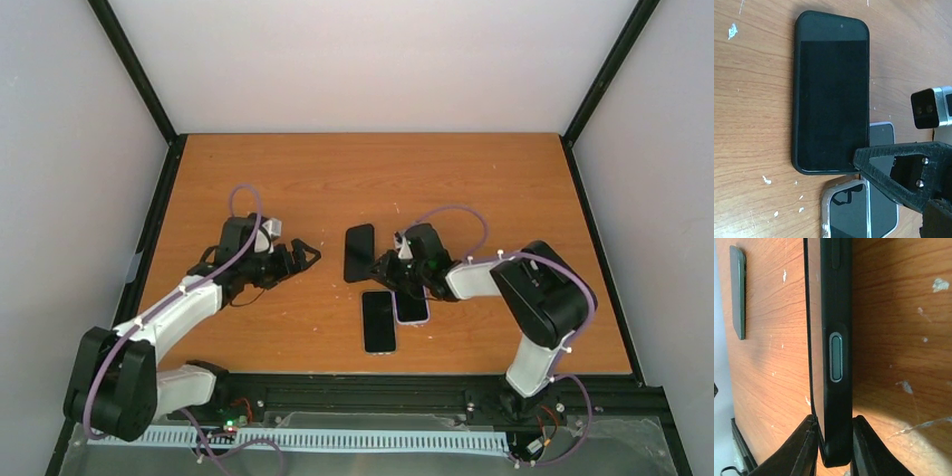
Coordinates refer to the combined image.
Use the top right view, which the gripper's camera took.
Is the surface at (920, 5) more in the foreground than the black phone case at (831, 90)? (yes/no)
no
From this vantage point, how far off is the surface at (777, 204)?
about 204 mm
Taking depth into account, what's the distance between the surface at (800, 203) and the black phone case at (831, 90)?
about 111 mm
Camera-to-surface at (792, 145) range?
about 215 mm
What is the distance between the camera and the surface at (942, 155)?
about 230 mm
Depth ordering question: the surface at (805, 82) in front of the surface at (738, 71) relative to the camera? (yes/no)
no
